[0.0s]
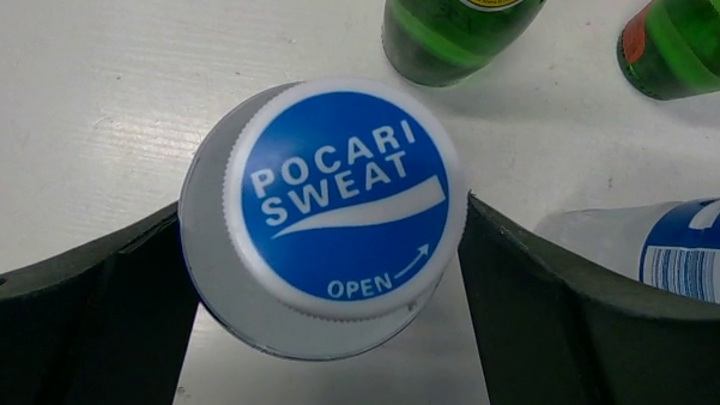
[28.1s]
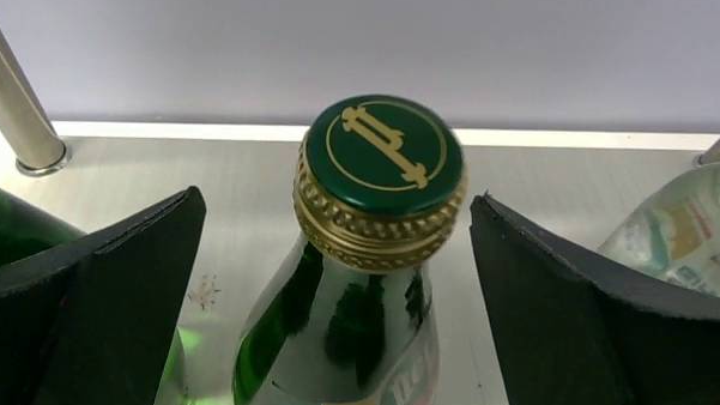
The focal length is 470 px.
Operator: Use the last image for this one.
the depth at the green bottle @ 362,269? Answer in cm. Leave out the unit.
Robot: 8
